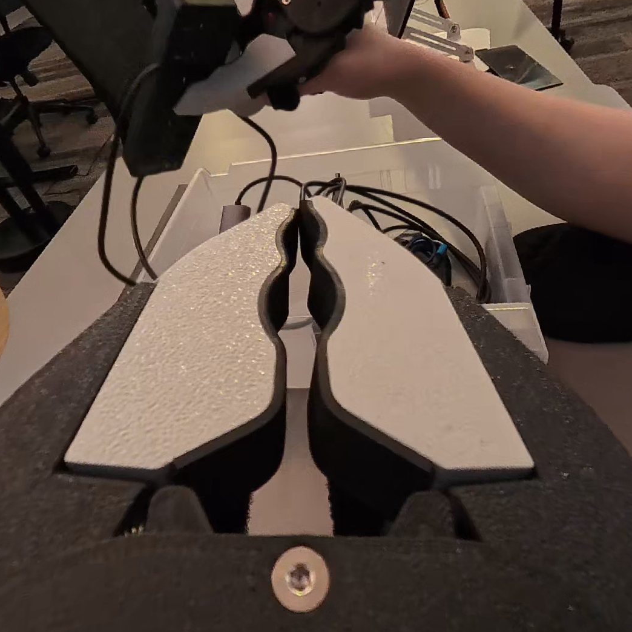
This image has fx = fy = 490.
How far back from the lens is the spot at 525,208?

Approx. 51.1 cm

how much farther is the spot at 433,255 compared to the spot at 284,242

Approx. 34.0 cm

From the camera's point of view, which is nearer: the spot at 378,508 or the spot at 325,299?

The spot at 378,508

what depth is the spot at 497,419 at

Approx. 7.4 cm

Given 110 cm, is the spot at 235,141 nearer the camera than that?

Yes

